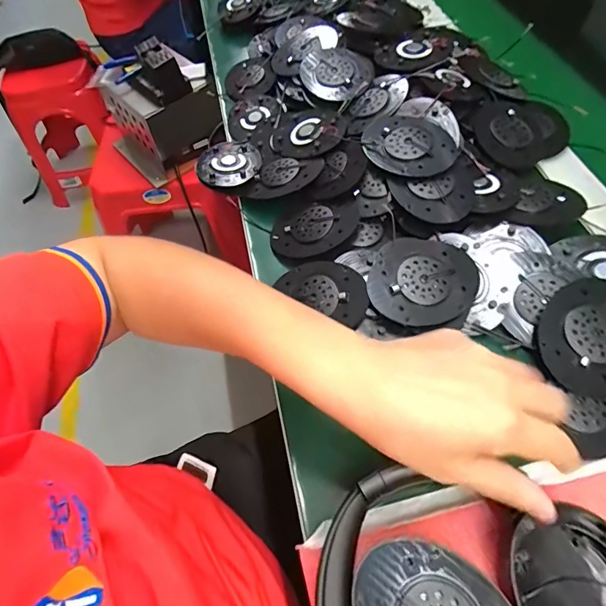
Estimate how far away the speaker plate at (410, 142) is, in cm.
40.5
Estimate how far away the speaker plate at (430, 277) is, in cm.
34.7
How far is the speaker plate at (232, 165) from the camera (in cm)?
47.5
